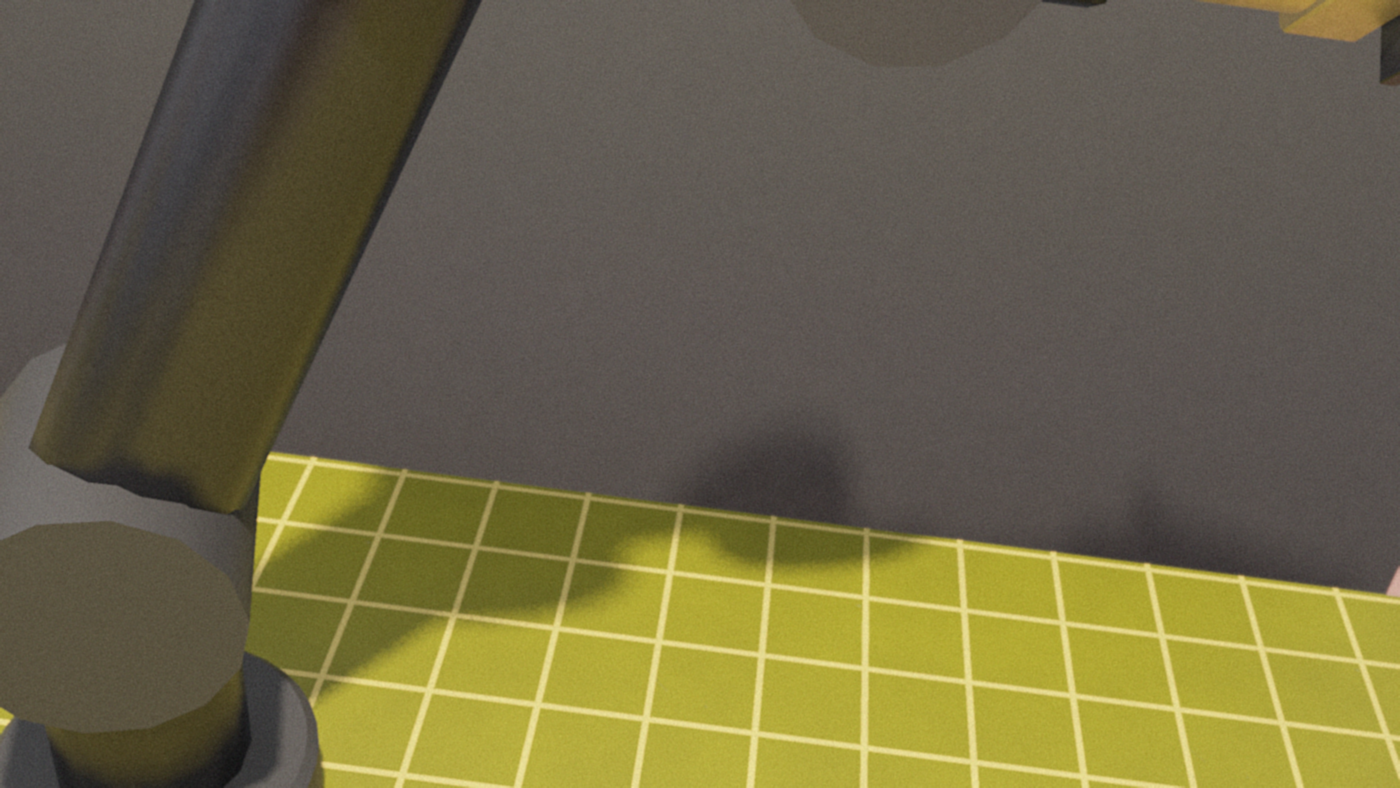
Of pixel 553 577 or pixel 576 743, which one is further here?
pixel 553 577

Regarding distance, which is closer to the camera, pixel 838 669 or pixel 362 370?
pixel 838 669

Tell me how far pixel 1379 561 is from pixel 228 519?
29.59 inches

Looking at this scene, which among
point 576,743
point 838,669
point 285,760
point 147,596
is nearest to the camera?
point 147,596

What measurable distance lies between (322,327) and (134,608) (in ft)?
0.334

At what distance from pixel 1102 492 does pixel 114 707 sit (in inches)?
25.18

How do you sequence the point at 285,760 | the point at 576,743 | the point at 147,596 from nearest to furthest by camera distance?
the point at 147,596 → the point at 285,760 → the point at 576,743

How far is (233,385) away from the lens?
0.441 metres

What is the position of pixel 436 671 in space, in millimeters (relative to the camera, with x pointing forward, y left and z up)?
(654, 111, -117)

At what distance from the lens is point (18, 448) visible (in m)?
0.474

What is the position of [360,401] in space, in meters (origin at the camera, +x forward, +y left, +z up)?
(0.970, 0.212, -0.005)

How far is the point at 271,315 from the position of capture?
43.0 cm

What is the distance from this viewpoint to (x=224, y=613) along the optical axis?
18.50 inches

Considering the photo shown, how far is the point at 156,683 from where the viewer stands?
0.482 m

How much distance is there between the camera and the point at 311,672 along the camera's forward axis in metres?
0.647

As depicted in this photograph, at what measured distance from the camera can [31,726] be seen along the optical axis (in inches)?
22.34

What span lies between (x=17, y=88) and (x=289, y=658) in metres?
0.410

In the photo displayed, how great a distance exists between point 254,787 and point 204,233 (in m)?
0.233

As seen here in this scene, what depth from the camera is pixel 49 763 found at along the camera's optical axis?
1.819ft

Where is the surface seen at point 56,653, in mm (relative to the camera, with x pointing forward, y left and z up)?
(468, 194, -78)

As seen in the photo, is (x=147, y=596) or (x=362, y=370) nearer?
(x=147, y=596)

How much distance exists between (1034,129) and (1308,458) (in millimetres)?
278

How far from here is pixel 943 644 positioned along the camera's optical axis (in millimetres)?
693
